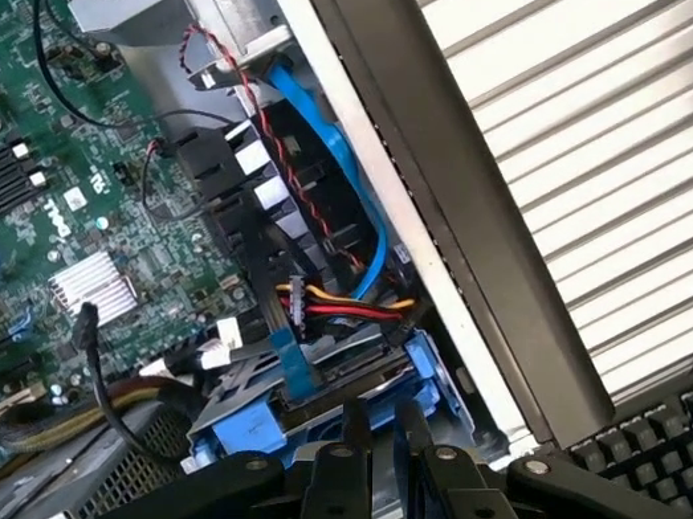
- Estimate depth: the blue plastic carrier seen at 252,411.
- Looks like 22.7 centimetres.
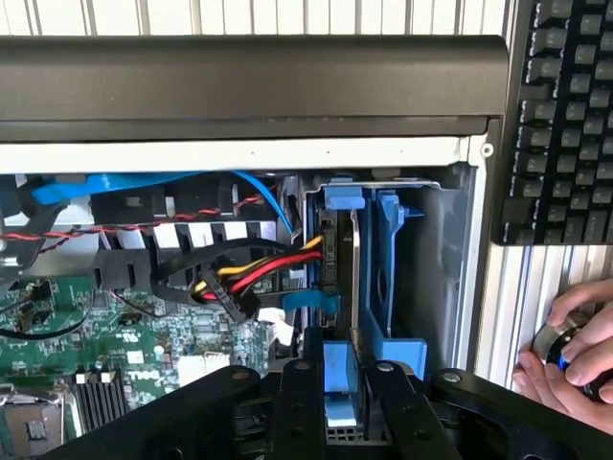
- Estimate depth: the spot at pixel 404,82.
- Looks like 13.7 centimetres.
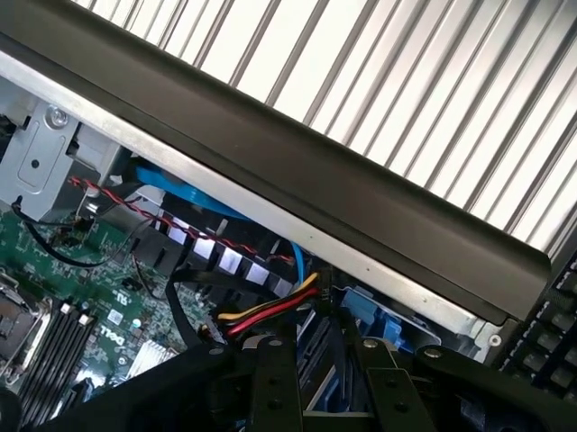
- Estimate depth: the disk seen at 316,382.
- Looks like 18.1 centimetres.
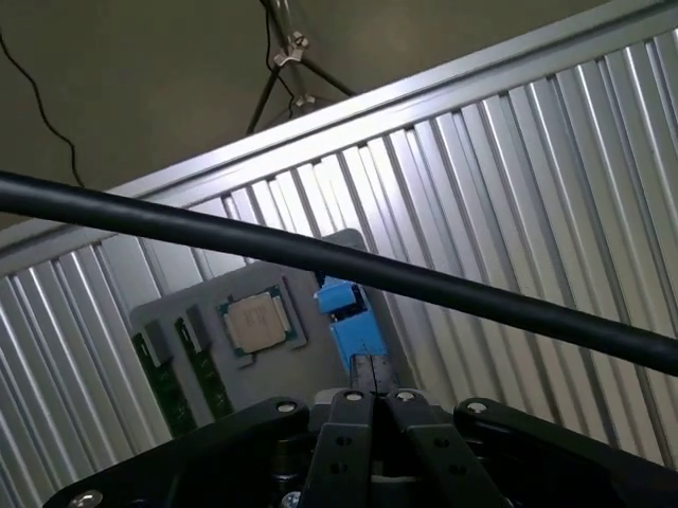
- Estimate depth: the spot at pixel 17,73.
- Looks like 120.3 centimetres.
